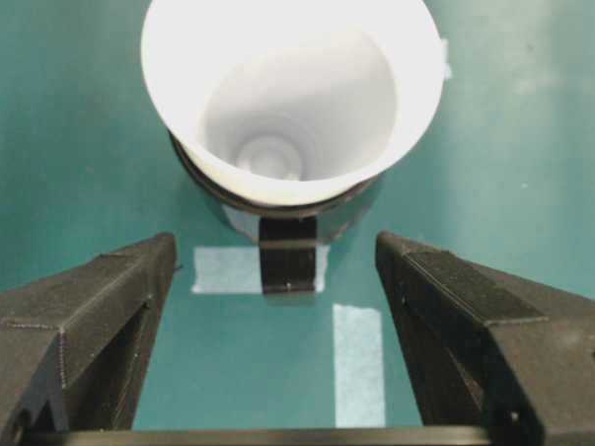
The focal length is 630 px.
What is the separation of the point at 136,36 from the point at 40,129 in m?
0.064

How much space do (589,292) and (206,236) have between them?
0.166 m

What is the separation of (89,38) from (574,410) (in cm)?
28.7

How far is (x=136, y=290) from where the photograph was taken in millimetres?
123

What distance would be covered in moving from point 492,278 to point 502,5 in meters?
0.229

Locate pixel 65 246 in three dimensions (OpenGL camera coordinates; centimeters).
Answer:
(-10.4, -1.0, -28.1)

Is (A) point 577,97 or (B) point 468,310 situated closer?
(B) point 468,310

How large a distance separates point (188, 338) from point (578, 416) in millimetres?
213

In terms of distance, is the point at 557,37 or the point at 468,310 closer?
the point at 468,310

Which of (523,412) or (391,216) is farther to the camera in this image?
(391,216)

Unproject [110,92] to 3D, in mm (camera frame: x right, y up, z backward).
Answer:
(-89, 62, -295)

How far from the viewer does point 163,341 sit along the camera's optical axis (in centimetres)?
27.0

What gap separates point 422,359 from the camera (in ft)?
0.433

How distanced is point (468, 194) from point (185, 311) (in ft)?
0.440

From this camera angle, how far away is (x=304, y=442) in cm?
7.6

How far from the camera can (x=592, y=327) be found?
8.7 cm

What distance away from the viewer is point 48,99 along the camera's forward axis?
0.296m

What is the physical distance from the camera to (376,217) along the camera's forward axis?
278 millimetres

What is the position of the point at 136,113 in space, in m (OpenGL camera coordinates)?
(-0.075, 0.051, -0.292)

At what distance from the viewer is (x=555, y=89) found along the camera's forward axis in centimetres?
28.8

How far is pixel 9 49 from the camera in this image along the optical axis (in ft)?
0.993
